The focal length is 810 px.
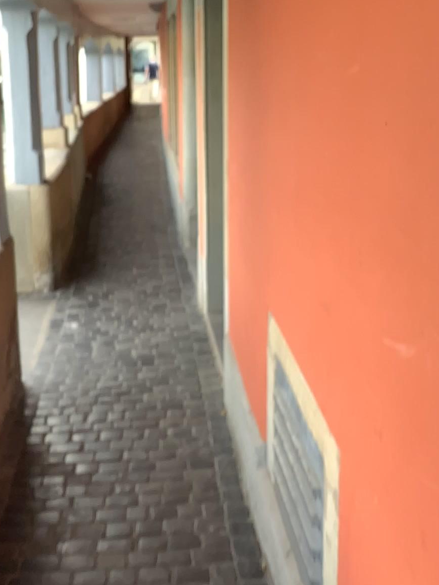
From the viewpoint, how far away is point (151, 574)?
2465mm

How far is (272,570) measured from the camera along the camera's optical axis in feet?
7.79

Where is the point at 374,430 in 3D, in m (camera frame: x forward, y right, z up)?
(1.39, 0.26, -0.23)

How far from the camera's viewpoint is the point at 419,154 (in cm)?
109

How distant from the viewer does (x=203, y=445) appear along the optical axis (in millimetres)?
3298

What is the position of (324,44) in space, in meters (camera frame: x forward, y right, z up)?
(1.62, 0.21, 0.49)

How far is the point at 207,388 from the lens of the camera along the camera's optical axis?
388 centimetres

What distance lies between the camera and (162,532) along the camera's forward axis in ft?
8.81

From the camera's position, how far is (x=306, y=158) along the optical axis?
6.18ft

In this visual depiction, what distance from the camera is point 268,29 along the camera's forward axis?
2.25 meters

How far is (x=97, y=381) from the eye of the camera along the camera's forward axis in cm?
399

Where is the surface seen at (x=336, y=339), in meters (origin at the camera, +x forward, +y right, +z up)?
(1.67, 0.23, -0.09)
